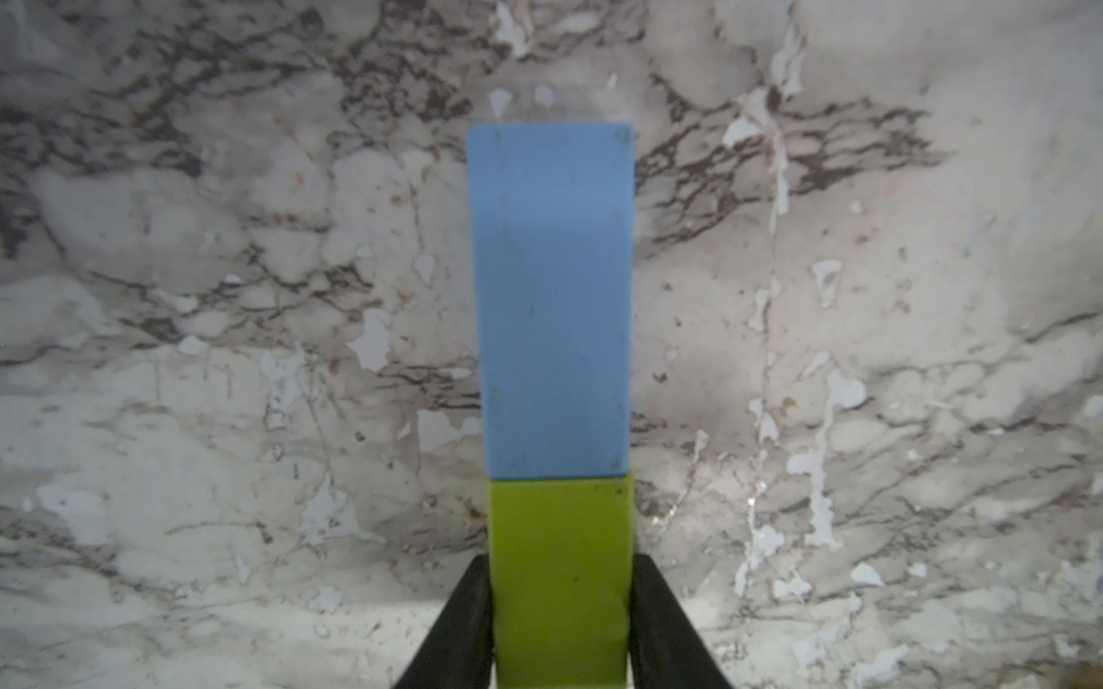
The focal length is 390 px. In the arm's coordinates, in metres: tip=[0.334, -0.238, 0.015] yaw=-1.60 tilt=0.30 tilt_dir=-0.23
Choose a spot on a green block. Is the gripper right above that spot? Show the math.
Green block: at (560, 567)
Where the gripper would land: (557, 570)
Error right in the picture: about 0.001 m
Error up in the picture: about 0.012 m
Picture right, in the arm's axes = (cos(yaw), sin(yaw)) = (cos(-1.60), sin(-1.60)) = (-0.029, -1.000)
Picture up, in the arm's axes = (-sin(yaw), cos(yaw)) = (1.000, -0.029)
Move = error right * picture right + error up * picture up = 0.001 * (-0.029, -1.000) + 0.012 * (1.000, -0.029) = (0.012, -0.001) m
Goal = tip + move = (0.334, -0.238) + (0.012, -0.001) = (0.346, -0.239) m
Length of the move = sqrt(0.012^2 + (-0.001)^2) = 0.012 m
Lined up (within 0.02 m)? 0.012 < 0.02, so yes
